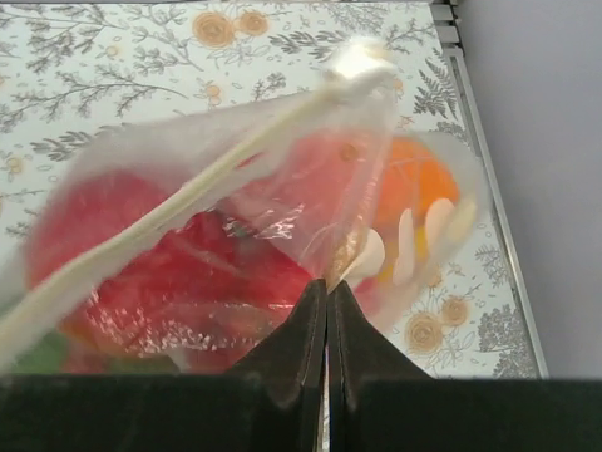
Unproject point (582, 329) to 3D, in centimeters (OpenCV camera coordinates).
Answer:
(27.9, 10.3, 46.8)

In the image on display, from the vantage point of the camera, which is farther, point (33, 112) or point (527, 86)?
point (527, 86)

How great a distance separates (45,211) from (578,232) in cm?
47.8

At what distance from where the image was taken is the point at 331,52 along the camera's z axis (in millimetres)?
512

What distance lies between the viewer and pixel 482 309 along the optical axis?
1.590 ft

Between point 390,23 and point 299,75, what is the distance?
13.3 cm

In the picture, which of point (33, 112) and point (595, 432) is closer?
point (595, 432)

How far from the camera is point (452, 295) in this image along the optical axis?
48.0 centimetres

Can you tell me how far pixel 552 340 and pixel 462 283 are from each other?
0.125 metres

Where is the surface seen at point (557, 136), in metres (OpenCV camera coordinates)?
(0.255, -0.089, 0.472)

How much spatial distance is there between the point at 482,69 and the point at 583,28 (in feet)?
0.468

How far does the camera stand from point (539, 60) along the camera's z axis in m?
0.483

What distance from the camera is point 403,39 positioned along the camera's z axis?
53.9cm

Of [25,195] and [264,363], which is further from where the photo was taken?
[25,195]

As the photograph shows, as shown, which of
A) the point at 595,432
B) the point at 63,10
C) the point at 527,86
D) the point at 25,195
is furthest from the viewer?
the point at 527,86

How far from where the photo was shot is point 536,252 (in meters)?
0.515

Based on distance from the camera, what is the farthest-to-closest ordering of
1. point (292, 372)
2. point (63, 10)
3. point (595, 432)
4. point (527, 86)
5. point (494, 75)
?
point (494, 75) > point (527, 86) > point (63, 10) > point (292, 372) > point (595, 432)

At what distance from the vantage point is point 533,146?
0.502 metres

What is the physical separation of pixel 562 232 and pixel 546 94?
0.140m

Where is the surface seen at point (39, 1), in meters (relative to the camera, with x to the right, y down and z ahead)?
(-0.239, -0.205, 0.465)

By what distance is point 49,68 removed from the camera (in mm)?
436

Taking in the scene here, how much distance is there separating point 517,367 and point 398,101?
29.9 cm

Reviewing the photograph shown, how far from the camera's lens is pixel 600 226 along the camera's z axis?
436 mm
